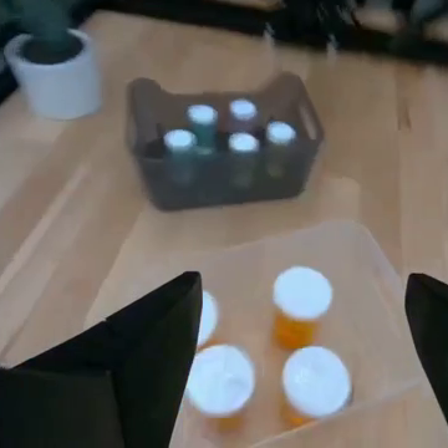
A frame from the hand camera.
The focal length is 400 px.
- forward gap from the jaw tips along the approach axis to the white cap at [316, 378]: 0.131 m.
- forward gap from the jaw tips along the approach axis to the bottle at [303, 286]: 0.182 m.
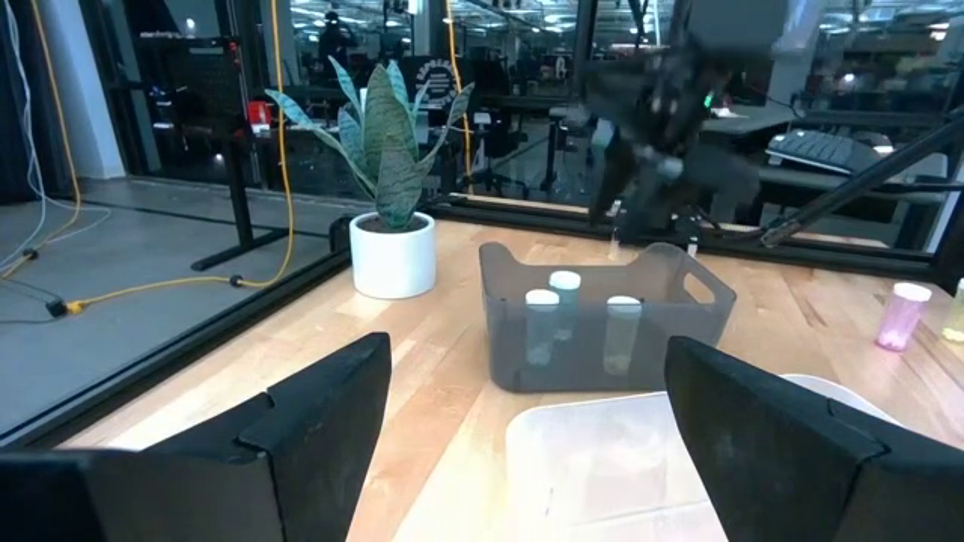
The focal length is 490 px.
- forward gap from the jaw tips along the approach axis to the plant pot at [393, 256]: 0.414 m.
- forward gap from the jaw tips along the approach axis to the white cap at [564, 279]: 0.320 m.
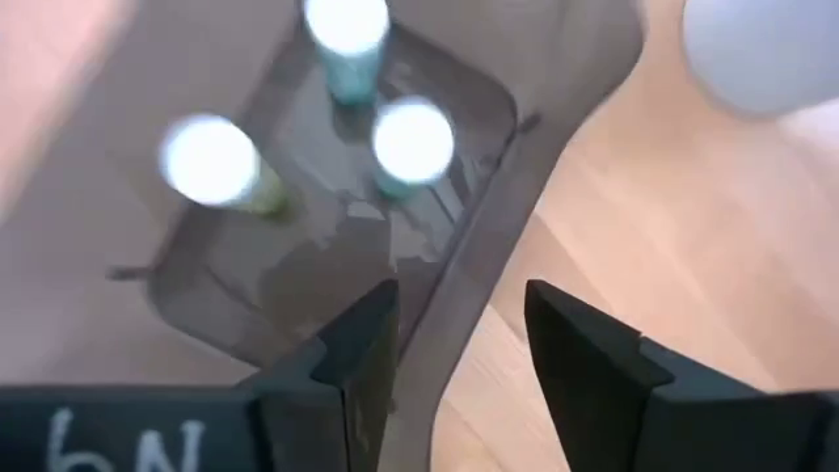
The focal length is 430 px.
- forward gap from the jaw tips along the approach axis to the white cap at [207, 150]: 0.041 m.
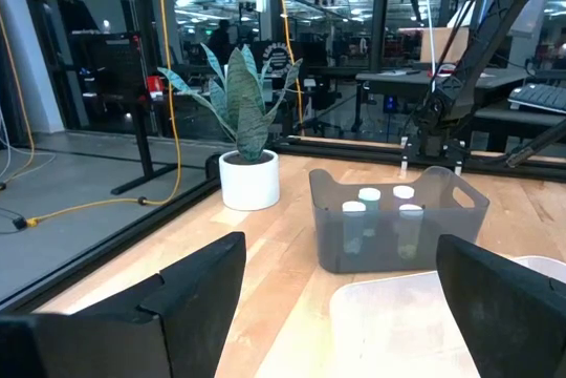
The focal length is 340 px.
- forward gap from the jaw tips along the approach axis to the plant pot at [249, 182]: 0.414 m.
